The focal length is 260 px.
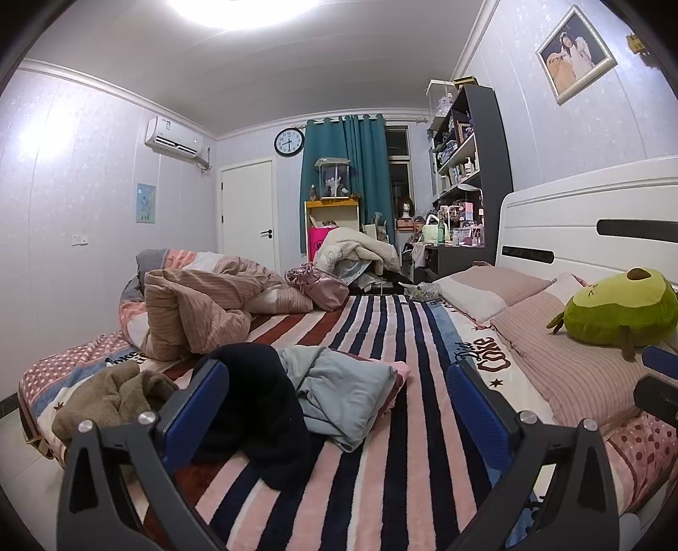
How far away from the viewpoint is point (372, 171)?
9.406 feet

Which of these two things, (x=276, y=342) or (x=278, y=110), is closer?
(x=276, y=342)

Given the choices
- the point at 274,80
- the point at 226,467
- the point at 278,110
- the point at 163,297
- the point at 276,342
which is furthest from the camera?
the point at 278,110

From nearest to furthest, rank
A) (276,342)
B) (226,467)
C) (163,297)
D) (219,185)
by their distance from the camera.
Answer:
(226,467), (163,297), (276,342), (219,185)

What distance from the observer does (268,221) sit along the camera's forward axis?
326.2 cm

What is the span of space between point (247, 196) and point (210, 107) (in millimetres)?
1364

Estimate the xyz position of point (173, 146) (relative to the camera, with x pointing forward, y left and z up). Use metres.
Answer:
(2.171, 1.833, 1.567)

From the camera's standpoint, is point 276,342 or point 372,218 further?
point 372,218

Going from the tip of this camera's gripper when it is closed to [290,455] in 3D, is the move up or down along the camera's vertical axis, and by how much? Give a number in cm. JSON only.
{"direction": "down", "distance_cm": 19.2}

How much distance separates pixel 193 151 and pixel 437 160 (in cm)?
287.2

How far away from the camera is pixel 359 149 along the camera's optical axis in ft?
9.32

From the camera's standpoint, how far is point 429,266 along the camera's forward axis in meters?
1.81

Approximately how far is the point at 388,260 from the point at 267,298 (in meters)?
1.20

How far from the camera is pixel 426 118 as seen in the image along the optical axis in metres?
2.71

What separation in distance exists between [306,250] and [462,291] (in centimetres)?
231.7

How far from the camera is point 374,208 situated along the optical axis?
115.58 inches

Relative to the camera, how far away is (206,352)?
65.3 cm

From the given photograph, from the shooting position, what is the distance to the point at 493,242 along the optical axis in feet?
4.75

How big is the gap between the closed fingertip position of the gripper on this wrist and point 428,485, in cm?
30.4

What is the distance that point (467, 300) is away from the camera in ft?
3.38

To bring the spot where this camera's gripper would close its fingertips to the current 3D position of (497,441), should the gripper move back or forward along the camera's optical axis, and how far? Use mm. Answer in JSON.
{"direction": "back", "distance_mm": 65}

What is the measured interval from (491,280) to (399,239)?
6.635 feet

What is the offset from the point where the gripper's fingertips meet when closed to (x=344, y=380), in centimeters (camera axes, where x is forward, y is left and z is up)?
(31.9, -1.3, -13.5)

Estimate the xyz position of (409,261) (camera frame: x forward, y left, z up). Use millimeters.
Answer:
(2470, -702, 242)

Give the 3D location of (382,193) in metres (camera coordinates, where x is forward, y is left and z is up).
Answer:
(2.895, -0.526, 1.098)

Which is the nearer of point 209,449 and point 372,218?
point 209,449

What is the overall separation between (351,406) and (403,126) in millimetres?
3419
